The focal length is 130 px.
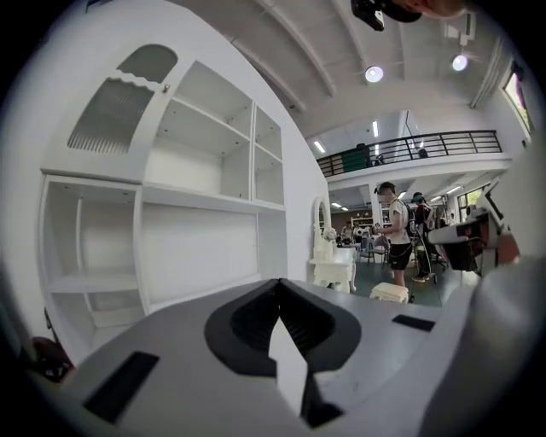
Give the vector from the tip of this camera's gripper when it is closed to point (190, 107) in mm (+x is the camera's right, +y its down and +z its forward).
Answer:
(-320, -452, 226)

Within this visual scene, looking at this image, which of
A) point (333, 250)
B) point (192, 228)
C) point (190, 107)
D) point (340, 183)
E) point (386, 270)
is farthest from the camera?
point (340, 183)

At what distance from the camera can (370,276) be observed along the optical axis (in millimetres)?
2405

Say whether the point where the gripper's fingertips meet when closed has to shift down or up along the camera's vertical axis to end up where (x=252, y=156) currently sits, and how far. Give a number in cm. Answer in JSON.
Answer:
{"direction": "up", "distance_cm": 34.6}

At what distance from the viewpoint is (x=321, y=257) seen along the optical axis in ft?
4.888

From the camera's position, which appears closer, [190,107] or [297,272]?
[190,107]

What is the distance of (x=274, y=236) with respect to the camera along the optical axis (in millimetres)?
836

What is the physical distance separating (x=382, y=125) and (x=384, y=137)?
1.901ft

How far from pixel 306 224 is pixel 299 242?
30.6 centimetres

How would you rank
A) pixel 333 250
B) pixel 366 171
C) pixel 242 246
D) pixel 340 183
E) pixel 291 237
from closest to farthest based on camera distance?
1. pixel 242 246
2. pixel 291 237
3. pixel 333 250
4. pixel 366 171
5. pixel 340 183

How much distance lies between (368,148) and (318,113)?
2438 mm

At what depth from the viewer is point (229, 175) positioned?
0.658 m

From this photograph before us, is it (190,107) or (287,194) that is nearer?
(190,107)

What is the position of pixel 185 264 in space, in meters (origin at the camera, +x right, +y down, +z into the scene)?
(-0.432, 0.229, 0.522)

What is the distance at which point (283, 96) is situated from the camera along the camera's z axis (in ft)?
12.412

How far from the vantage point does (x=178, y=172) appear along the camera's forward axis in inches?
20.11

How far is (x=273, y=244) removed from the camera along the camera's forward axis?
0.837 metres

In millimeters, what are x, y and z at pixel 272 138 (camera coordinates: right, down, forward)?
(-24, -582, 876)

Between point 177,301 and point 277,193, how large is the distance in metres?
0.803

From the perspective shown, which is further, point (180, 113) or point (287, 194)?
point (287, 194)

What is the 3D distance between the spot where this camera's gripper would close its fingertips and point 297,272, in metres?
1.301

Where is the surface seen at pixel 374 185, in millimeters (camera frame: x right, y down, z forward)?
(2904, -902, 3174)

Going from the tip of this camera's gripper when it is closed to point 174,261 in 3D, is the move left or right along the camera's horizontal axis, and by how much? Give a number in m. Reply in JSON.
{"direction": "left", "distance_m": 0.472}

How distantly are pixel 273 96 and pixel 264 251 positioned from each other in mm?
1755

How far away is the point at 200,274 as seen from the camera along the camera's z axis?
0.572 m

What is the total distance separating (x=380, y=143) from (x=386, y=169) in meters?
1.058

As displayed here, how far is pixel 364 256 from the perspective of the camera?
376.5 centimetres
